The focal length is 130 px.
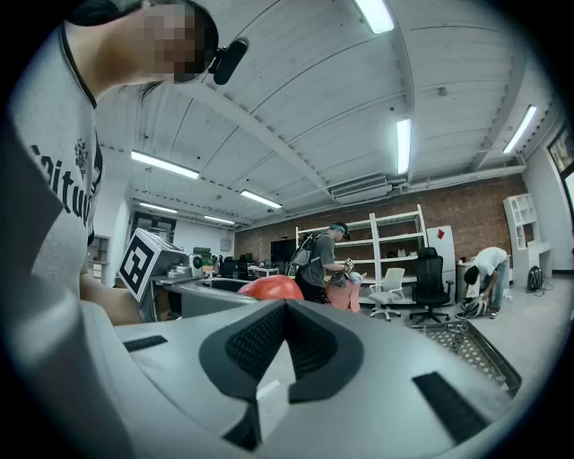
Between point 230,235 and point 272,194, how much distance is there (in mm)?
3341

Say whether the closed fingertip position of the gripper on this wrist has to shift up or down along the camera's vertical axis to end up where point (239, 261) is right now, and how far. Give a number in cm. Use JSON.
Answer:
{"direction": "down", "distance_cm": 98.8}

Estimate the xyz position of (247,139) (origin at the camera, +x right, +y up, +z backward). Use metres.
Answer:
(-0.570, 1.238, -1.647)

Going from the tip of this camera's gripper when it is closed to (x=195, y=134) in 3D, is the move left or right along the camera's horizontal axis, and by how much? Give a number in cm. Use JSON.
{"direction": "left", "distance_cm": 126.0}

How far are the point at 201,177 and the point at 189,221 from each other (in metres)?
3.08

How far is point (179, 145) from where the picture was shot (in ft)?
5.03

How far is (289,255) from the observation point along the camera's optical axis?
3.67m

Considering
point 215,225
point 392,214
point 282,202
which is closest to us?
point 392,214

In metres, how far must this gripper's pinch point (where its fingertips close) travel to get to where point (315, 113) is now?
1.86

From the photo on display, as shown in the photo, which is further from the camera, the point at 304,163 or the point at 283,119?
the point at 304,163

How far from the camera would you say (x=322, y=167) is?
230.1 cm

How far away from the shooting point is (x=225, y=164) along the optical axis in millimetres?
2125

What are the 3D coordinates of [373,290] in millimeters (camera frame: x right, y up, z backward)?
(1481, -1091, -1990)

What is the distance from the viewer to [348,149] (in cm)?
183.0

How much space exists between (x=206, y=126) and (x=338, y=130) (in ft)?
5.66

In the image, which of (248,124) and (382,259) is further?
(382,259)

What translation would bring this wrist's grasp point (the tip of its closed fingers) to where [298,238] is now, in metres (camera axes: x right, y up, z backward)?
(0.267, -0.202, -3.316)

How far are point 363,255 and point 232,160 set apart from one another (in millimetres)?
3218

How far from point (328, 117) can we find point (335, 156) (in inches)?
29.60

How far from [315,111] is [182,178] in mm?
2789

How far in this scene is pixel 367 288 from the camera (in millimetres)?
2544

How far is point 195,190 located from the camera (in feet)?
9.41

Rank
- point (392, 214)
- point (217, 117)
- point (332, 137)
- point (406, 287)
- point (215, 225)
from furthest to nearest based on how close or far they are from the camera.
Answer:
point (215, 225), point (392, 214), point (406, 287), point (332, 137), point (217, 117)

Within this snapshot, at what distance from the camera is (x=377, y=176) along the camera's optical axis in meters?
2.27

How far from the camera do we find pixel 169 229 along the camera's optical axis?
4.14m

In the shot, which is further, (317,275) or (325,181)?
(325,181)

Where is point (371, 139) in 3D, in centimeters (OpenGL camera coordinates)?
(122.0, 129.4, -157.6)
